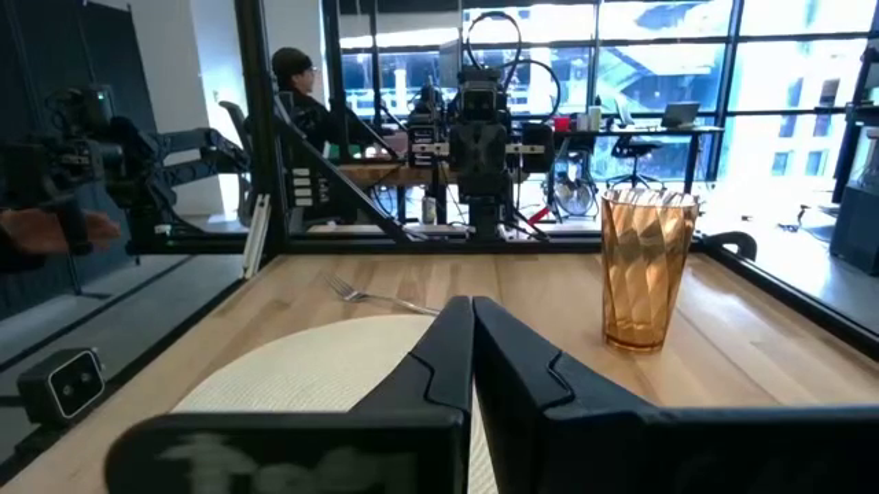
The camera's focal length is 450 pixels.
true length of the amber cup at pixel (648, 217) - 165mm.
